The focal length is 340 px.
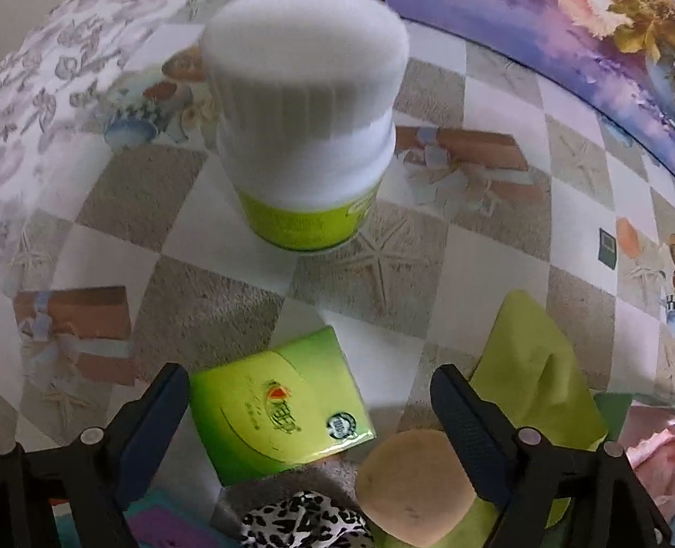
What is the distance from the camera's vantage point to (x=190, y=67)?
18.2cm

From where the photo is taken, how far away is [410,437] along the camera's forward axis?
123 millimetres

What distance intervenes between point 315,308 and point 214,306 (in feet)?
0.152

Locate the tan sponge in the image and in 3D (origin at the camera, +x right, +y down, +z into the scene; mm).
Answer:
(411,484), at (30, 80, 107)

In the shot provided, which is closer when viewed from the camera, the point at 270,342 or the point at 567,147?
the point at 270,342

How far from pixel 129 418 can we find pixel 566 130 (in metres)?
0.300

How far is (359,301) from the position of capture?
5.88 inches

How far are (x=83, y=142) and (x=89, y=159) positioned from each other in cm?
2.1

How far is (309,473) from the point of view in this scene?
0.127 m

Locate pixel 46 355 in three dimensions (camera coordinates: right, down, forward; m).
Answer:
(-0.158, 0.045, 0.127)

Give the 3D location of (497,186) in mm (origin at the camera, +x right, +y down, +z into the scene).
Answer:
(93, -50, 172)

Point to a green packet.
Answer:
[281,420]

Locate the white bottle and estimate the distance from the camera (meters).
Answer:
[303, 121], 0.065 meters

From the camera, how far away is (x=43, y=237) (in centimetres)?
14.3

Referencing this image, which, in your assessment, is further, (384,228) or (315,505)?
(384,228)

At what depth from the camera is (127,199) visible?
0.154 metres

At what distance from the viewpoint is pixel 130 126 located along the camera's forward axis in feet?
0.547

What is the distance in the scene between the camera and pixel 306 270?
0.496ft

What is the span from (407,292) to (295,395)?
70 millimetres

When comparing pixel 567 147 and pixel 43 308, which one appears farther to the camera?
pixel 567 147
